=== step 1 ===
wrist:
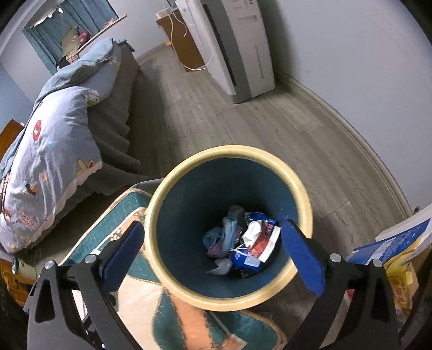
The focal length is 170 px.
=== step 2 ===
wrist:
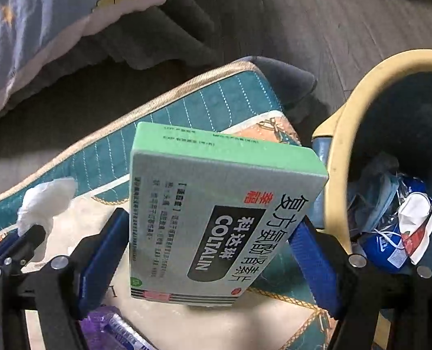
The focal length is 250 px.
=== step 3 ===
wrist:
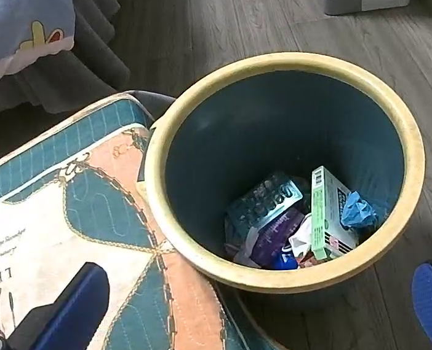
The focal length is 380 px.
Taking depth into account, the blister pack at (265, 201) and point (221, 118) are 13.6cm apart.
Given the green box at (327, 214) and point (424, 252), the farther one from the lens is point (424, 252).
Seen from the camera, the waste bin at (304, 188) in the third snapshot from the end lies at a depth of 21.5cm.
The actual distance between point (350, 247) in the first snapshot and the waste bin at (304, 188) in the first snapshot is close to 33.9cm.
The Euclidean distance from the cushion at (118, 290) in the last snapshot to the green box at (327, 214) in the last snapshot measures 25.1cm.
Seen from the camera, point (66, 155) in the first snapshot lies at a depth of 31.9cm.
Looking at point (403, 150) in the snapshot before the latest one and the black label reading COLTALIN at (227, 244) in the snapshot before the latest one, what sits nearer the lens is the black label reading COLTALIN at (227, 244) in the snapshot before the latest one.
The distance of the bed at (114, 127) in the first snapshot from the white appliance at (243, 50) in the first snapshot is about 61.1cm.
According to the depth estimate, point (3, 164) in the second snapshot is 71.0cm from the camera.
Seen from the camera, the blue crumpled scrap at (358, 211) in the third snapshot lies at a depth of 41.4cm.
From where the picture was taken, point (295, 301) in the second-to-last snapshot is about 16.8cm away.
